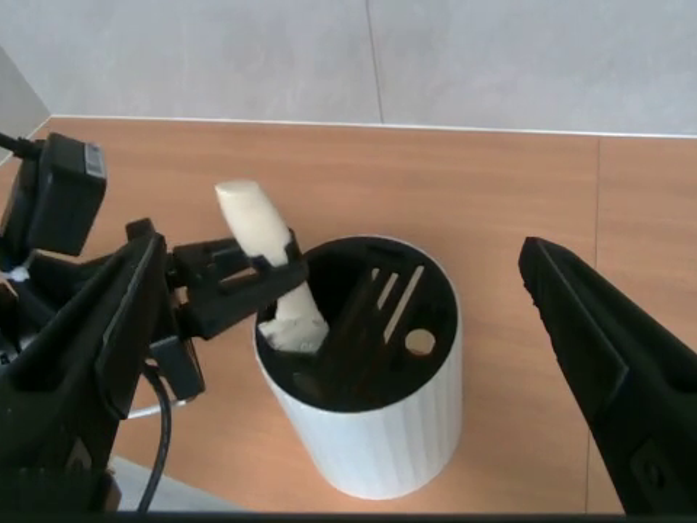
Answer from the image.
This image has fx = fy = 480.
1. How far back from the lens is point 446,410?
36.3 centimetres
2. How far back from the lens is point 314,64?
75.8 centimetres
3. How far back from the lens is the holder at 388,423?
31.4 centimetres
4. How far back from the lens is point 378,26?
67.9 centimetres
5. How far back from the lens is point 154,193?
80.9 centimetres
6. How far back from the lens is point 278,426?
50.4 centimetres
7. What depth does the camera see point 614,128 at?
70.8 centimetres
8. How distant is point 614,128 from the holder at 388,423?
60.8 centimetres
